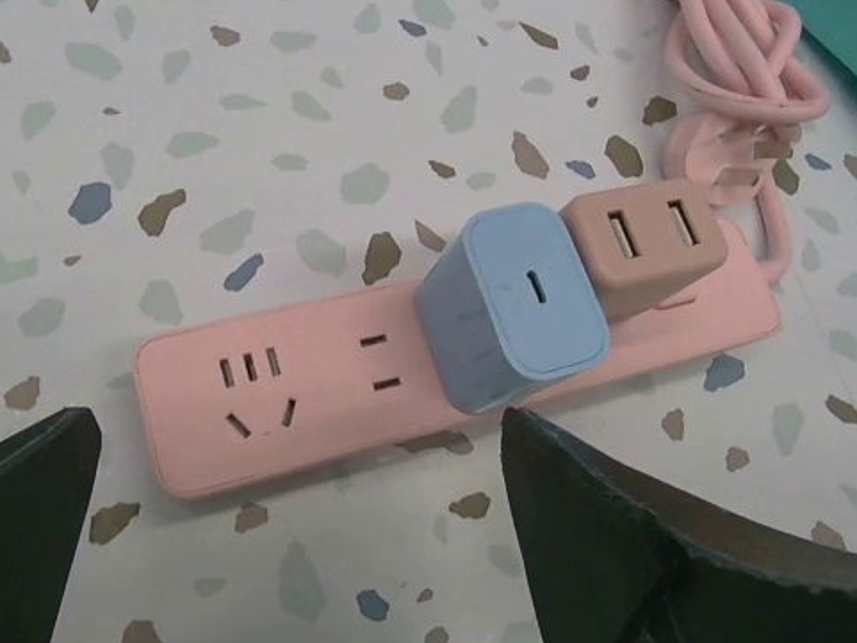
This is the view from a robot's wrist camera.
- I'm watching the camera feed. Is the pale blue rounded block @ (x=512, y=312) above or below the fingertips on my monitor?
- above
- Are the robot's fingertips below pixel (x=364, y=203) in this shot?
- yes
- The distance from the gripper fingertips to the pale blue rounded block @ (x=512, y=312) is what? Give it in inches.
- 2in
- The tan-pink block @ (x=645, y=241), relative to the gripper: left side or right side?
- right
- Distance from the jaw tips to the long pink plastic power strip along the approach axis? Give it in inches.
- 1in
